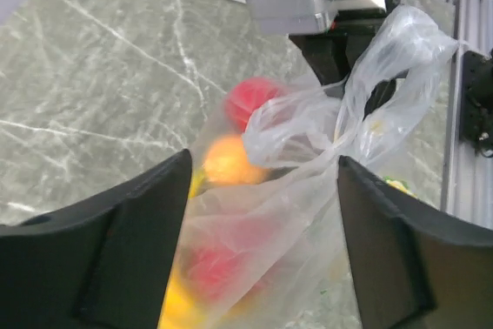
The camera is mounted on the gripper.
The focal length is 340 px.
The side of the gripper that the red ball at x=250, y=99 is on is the left.
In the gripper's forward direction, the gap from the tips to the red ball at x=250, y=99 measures 22 centimeters.
